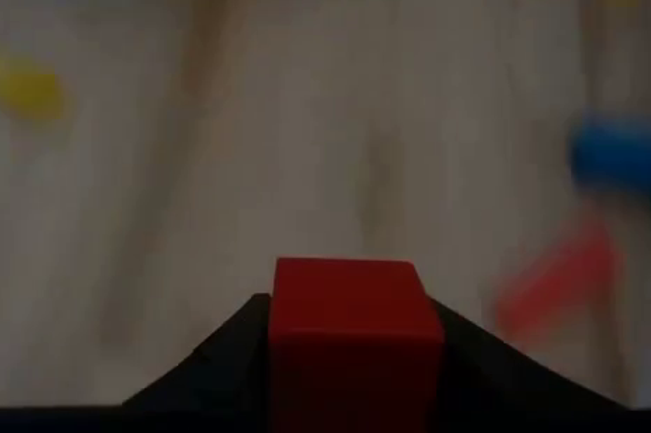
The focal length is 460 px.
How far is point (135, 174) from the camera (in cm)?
27.6
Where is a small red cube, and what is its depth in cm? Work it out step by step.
Pixel: (354, 352)
Opposite edges: (270, 353), (440, 359)
Span in pixels = √((440 - 270)² + (359 - 353)²) = 170 px
True span ≈ 3.1 cm
Depth = focal length × true span / span in pixels = 460 × 3.1 / 170 = 8.4 cm
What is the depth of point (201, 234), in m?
0.26
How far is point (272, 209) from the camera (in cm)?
26.4
